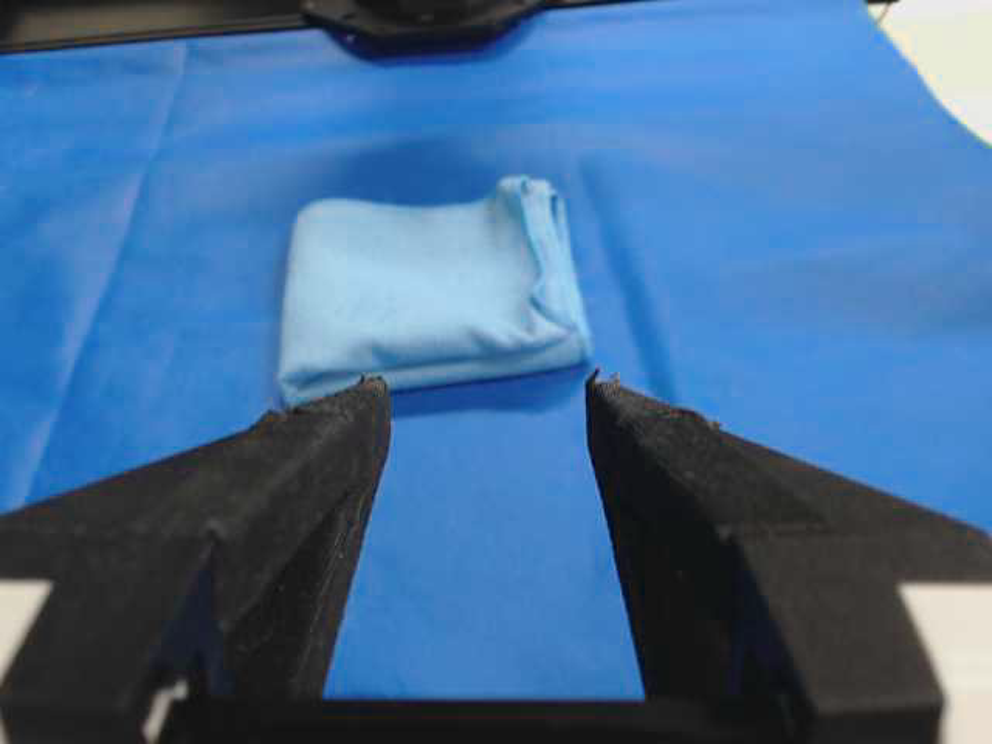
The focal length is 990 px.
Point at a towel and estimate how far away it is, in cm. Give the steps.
Position in the image: (456, 293)
Endpoints: (283, 306), (572, 267)
Span in the image = sqrt((572 - 283)^2 + (306 - 267)^2) = 292 px
Actual span ≈ 14.7 cm
Distance from the camera = focal length * actual span / span in the image = 990 * 14.7 / 292 = 49.8 cm
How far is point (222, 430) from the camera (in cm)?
46.0
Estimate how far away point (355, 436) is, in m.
0.139
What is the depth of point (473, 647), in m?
0.365
